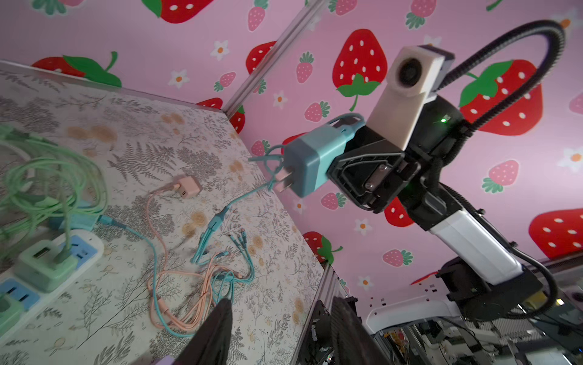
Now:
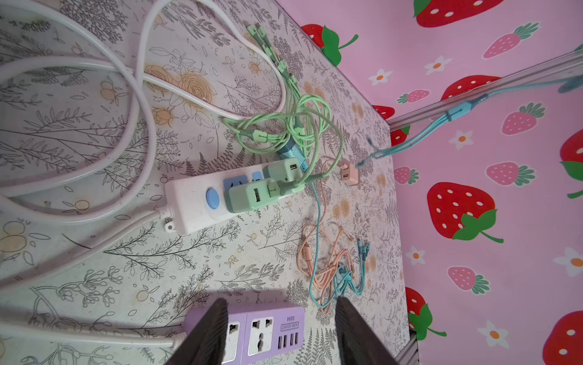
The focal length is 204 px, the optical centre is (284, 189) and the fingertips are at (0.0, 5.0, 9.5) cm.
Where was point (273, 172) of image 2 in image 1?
[21, 271]
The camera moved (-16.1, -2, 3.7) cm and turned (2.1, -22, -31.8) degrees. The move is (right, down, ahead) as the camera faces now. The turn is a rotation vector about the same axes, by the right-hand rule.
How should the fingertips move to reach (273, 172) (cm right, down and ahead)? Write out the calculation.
Match in image 1: (21, 271)
Lens distortion: small
Corrected for the turn = (21, 271) rotated by (-2.1, 22, 31.8) degrees = (160, 164)
Shift in x = 160 - 273 = -113 px
Pixels from centre = 160 - 284 = -124 px
Depth = (focal length · move right - pixels from centre · move ahead) / shift = (204 · (-16.1) - (-124) · 3.7) / (-113) = (-3284.4 - (-458.8)) / (-113) = -2825.6 / (-113) = 25.0 cm
Right of the camera ≈ -1.4 cm
Down from the camera ≈ -1.9 cm
From the fingertips = (right, down, depth) - fingertips = (-1.4, -1.9, 25.0) - (0.0, 5.0, 9.5) = (-1.4, -6.9, 15.5) cm
If I closed now, would that point be between the fingertips? no
